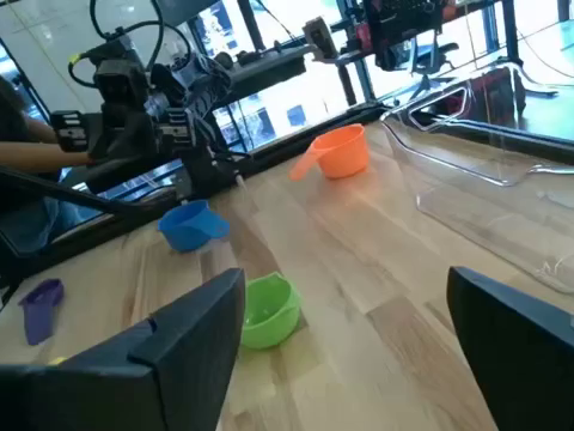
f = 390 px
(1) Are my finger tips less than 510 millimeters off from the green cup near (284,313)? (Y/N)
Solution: Y
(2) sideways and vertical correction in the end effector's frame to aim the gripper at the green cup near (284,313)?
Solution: left by 34 millimeters / down by 127 millimeters
